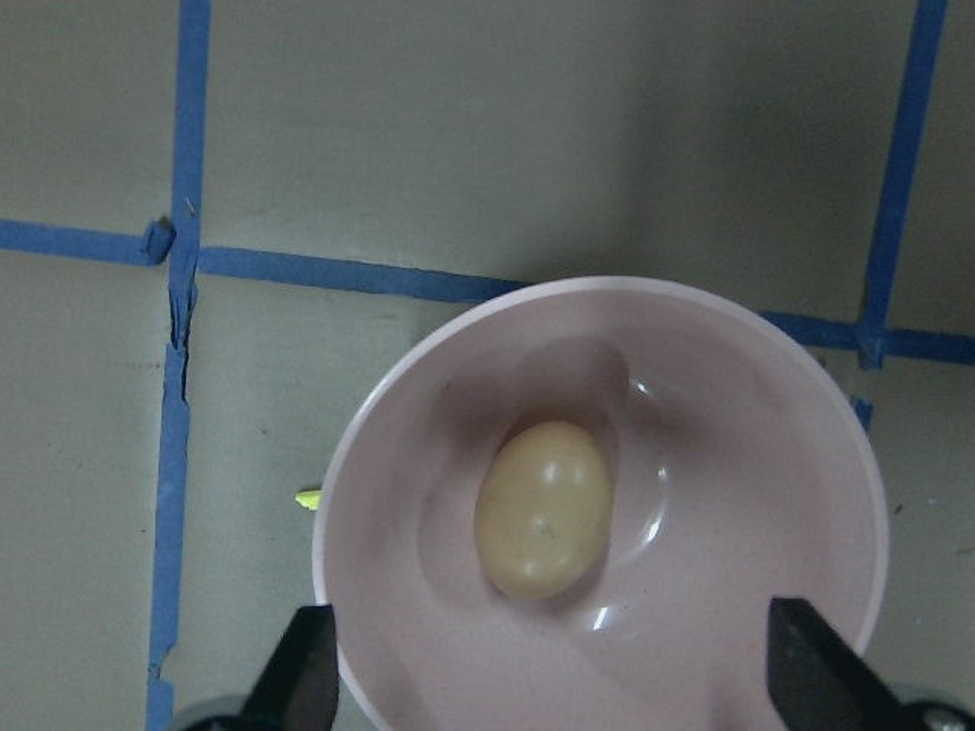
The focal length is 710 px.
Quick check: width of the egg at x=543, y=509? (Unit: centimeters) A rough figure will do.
It's about 4 centimeters across.
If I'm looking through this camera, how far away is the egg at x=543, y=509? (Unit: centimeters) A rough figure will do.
Depth: 21 centimeters.
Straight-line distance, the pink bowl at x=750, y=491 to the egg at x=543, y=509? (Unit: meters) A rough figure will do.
The distance is about 0.07 meters.
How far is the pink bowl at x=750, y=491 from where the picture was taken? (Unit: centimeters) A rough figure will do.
Roughly 22 centimeters.
